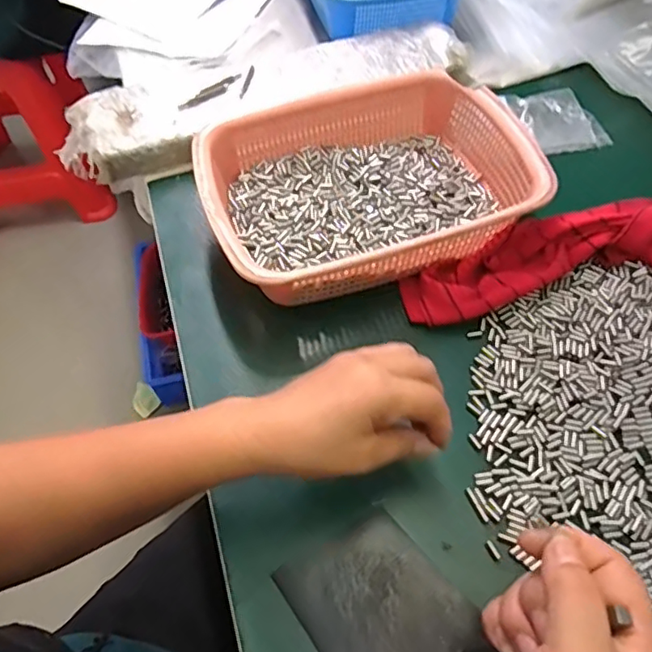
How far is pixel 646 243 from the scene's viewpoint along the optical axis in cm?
50.9

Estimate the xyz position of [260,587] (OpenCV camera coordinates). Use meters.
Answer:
(-0.044, 0.174, 0.384)

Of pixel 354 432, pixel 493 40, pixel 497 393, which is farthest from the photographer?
pixel 493 40

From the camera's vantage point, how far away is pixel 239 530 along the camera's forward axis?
16.15 inches

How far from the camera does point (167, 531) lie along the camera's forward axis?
61.7 cm

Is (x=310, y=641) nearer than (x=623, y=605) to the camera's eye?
No

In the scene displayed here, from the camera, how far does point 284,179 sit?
0.577m

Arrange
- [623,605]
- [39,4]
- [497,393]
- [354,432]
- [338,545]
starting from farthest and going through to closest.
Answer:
1. [39,4]
2. [497,393]
3. [338,545]
4. [354,432]
5. [623,605]

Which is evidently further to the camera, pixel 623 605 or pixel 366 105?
pixel 366 105

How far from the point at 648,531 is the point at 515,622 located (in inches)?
6.88

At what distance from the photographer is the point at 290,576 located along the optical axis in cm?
38.6

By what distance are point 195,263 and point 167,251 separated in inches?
1.25

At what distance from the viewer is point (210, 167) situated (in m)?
0.525

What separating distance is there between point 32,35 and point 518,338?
125.3cm

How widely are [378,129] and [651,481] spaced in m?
0.425

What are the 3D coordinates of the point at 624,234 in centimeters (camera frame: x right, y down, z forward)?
(26.4, -8.1, 51.2)

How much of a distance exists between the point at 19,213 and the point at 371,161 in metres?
1.289

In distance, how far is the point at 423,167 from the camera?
0.590 m

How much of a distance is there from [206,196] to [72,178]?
1.193 metres

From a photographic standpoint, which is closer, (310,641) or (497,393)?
(310,641)

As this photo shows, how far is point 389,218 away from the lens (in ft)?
1.778

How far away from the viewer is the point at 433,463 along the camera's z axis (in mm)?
432

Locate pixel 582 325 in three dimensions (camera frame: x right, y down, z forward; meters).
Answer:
(0.219, 0.000, 0.493)
